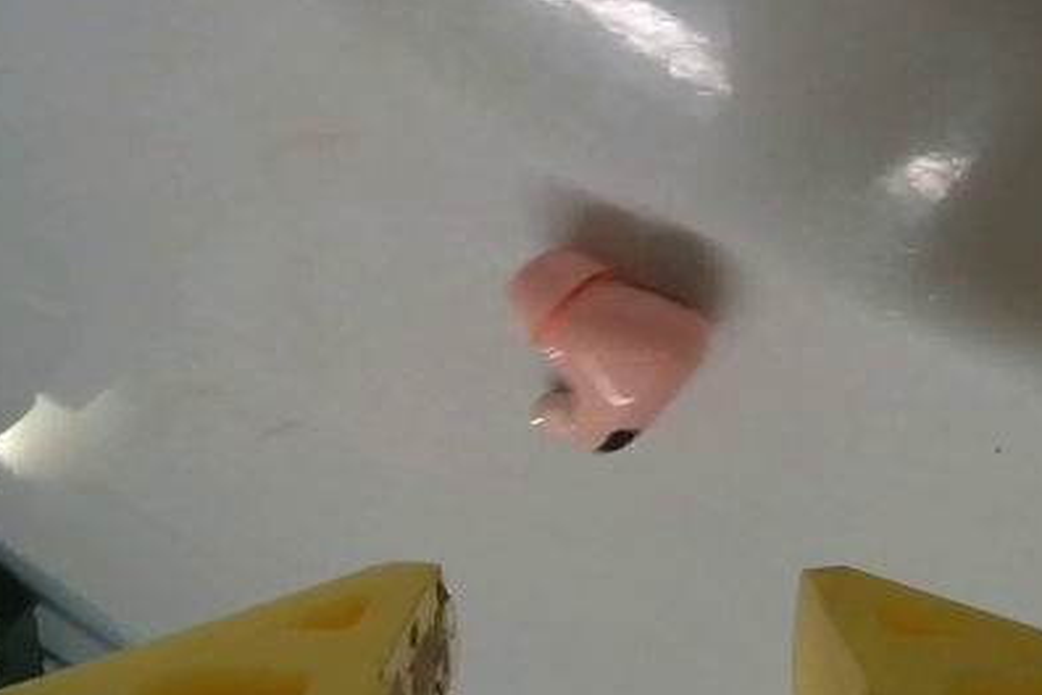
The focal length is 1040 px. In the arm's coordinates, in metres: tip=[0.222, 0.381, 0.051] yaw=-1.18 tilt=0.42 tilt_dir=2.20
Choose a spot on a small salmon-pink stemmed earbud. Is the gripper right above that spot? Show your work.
Small salmon-pink stemmed earbud: pixel (622, 346)
Spot straight below the gripper: (746, 376)
Offset right in the picture: about -0.011 m
Offset up in the picture: about 0.009 m
Picture right, in the arm's axes = (cos(yaw), sin(yaw)) = (cos(-1.18), sin(-1.18)) = (0.381, -0.925)
Picture up, in the arm's axes = (-sin(yaw), cos(yaw)) = (0.925, 0.381)
Move = offset right * picture right + offset up * picture up = -0.011 * (0.381, -0.925) + 0.009 * (0.925, 0.381) = (0.004, 0.014) m
New position = tip + move = (0.222, 0.381) + (0.004, 0.014) = (0.226, 0.395) m
Length of the move = sqrt(0.004^2 + 0.014^2) = 0.015 m
Lined up (within 0.02 m)? 0.015 < 0.02, so yes
